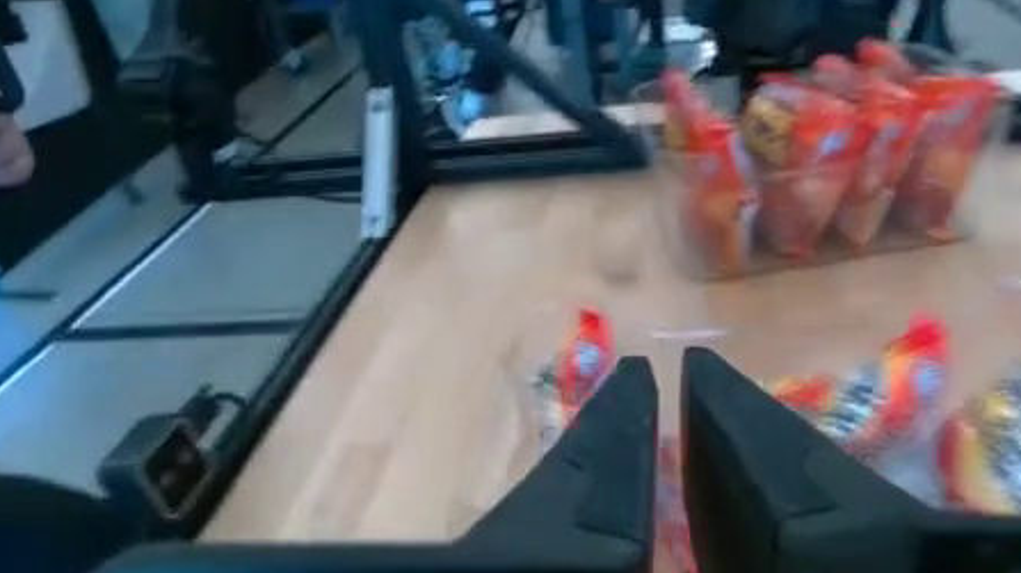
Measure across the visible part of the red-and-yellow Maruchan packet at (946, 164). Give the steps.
True size: about 12.0 cm
Edge pixels: (934, 238), (961, 76)
Size in pixels = sqrt((961 - 934)^2 + (238 - 76)^2) = 164 px
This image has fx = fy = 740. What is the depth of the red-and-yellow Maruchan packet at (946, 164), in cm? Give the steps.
Distance from the camera = focal length * true size / size in pixels = 740 * 12.0 / 164 = 54.1 cm
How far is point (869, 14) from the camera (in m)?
0.440
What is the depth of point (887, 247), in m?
0.557
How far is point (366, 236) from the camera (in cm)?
69.2
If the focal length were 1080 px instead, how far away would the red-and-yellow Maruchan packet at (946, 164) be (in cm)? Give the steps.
Distance from the camera = focal length * true size / size in pixels = 1080 * 12.0 / 164 = 79.0 cm
